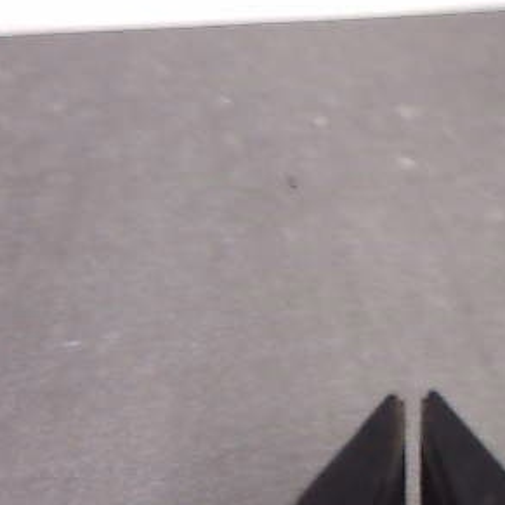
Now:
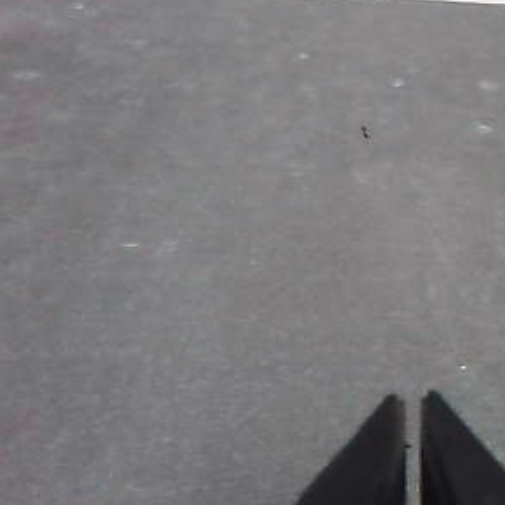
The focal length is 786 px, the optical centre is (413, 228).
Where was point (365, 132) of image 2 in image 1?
[292, 183]
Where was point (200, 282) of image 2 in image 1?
[144, 375]
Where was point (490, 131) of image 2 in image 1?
[413, 164]
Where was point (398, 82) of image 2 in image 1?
[320, 119]
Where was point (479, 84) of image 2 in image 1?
[399, 111]
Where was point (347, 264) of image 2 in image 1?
[285, 335]
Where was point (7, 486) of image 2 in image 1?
out of view
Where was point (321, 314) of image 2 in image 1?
[264, 394]
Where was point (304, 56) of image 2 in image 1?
[226, 101]
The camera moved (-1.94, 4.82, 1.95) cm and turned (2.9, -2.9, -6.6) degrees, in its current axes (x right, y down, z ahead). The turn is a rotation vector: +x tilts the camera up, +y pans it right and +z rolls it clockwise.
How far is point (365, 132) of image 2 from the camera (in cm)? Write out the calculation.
In image 1: (292, 183)
Lens distortion: small
With the camera's turn undone = (292, 183) rotated by (-2.9, 2.9, 6.6) degrees = (336, 212)
Shift in y = 212 − 132 = 80 px
Pixels from centre = 212 − 228 = -16 px
Depth = (focal length × move down − pixels from centre × move ahead) ÷ shift = (786 × 4.82 − (-16) × 1.95) ÷ 80 = (3788.52 − (-31.2)) ÷ 80 = 3819.72 ÷ 80 = 47.7 cm
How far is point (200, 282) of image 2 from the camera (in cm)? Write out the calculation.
In image 1: (144, 375)
Lens distortion: small
With the camera's turn undone = (144, 375) rotated by (-2.9, 2.9, 6.6) degrees = (168, 384)
Shift in y = 384 − 282 = 102 px
Pixels from centre = 384 − 228 = 156 px
Depth = (focal length × move down − pixels from centre × move ahead) ÷ shift = (786 × 4.82 − 156 × 1.95) ÷ 102 = (3788.52 − 304.2) ÷ 102 = 3484.32 ÷ 102 = 34.2 cm
